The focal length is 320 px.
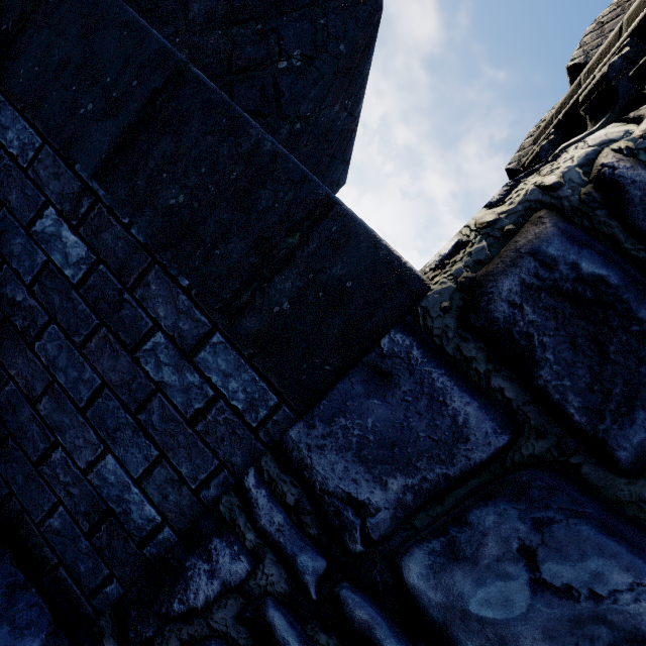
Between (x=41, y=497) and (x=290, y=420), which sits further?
(x=41, y=497)

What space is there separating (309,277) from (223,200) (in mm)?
389

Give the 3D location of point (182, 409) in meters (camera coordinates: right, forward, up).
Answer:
(-0.47, 1.09, -0.29)

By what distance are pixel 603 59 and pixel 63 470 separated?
14.7 feet

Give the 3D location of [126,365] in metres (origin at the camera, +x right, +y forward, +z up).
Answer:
(-0.69, 1.13, -0.15)

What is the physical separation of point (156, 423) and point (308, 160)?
5.97 ft

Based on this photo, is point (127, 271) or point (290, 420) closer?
point (290, 420)

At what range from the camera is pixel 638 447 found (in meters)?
0.79

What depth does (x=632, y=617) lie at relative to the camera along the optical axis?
79 centimetres

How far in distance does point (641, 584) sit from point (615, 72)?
9.42 feet

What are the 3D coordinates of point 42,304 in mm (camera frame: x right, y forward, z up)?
(-1051, 1212, 70)

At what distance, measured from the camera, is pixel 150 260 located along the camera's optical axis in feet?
3.67

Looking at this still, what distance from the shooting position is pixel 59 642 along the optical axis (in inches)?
43.2

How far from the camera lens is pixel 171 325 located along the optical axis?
43.3 inches

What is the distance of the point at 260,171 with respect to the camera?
103 cm

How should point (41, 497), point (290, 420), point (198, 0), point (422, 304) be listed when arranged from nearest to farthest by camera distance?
point (422, 304)
point (290, 420)
point (41, 497)
point (198, 0)

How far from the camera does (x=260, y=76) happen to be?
1710 millimetres

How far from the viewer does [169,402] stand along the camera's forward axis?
1.10m

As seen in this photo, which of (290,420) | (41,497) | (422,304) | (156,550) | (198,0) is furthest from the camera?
(198,0)

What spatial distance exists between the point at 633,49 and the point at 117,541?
385 centimetres

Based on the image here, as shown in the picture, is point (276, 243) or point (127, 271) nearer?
point (276, 243)

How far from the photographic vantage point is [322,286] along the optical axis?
990mm

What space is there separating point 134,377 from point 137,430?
0.61ft
